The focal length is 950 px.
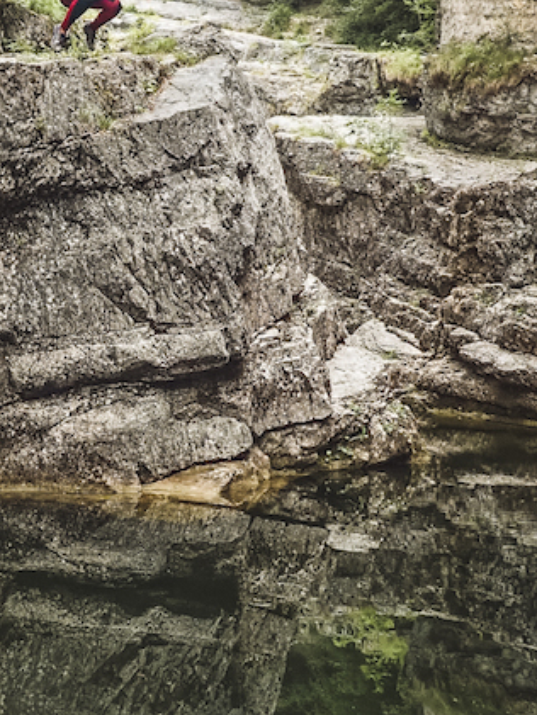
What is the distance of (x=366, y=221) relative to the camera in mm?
16929

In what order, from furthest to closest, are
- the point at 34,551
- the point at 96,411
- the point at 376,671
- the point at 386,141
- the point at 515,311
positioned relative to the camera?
the point at 386,141, the point at 515,311, the point at 96,411, the point at 34,551, the point at 376,671

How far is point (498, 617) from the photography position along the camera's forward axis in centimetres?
916

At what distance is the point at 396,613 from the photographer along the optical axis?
359 inches

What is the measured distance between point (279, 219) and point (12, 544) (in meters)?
6.25

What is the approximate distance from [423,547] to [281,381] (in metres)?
2.96

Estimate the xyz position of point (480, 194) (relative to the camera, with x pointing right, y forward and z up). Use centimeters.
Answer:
(328, 1556, 261)

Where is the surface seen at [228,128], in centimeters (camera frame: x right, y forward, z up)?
(-55, 1270, 309)

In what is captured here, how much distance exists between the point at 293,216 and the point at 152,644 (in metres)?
7.70

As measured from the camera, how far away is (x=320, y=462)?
12527 mm

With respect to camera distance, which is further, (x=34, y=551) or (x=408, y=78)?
(x=408, y=78)

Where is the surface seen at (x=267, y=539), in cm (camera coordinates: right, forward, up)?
(-5, 1053, -195)

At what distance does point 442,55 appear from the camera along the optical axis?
59.2 feet

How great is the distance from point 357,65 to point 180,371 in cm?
1162

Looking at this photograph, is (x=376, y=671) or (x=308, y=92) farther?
(x=308, y=92)

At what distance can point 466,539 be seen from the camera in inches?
428

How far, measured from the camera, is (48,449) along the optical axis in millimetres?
11189

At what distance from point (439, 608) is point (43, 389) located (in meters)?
5.09

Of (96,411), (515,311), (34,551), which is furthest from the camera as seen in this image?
(515,311)

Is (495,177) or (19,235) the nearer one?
(19,235)

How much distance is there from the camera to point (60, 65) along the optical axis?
11.2 m

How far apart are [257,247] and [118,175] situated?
225 centimetres

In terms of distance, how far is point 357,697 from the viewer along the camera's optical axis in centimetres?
779
